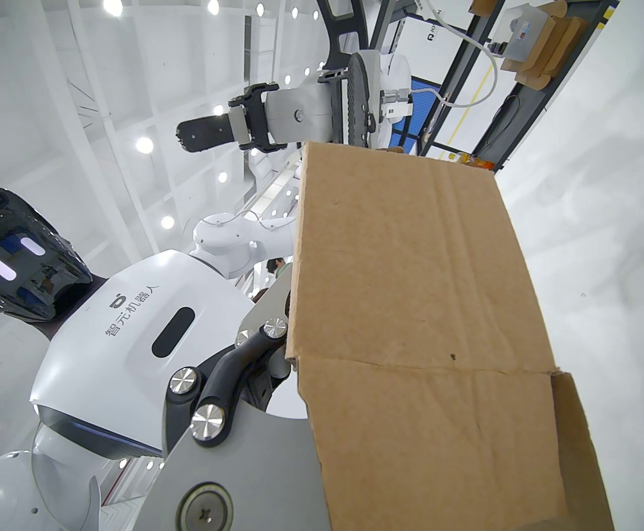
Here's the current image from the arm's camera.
Operator: Estimate how far the surface at <531, 321> lies from the surface at <63, 345> in the physical scene. Use m. Answer in JSON.
Robot: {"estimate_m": 0.424}
Operator: Estimate how far the surface at <516, 165> lies from the surface at <478, 13> in the physical scene. Use m. Answer in JSON.
Robot: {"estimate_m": 0.802}
Operator: Estimate how far the surface at <58, 347> lies from the surface at <544, 277> in the physical scene. Use m. Answer in JSON.
Robot: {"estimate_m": 0.590}
Operator: Can you see whether the surface at <544, 277> or the surface at <478, 13> is farther from the camera? Answer in JSON.
Robot: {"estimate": "surface at <478, 13>"}
Operator: Camera-to-surface at <531, 321> range? Use m. Answer in JSON.
Robot: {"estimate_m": 0.066}
Operator: Which is the far one, the surface at <58, 347> or the surface at <516, 165>? Answer in JSON.
Robot: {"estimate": "surface at <516, 165>"}
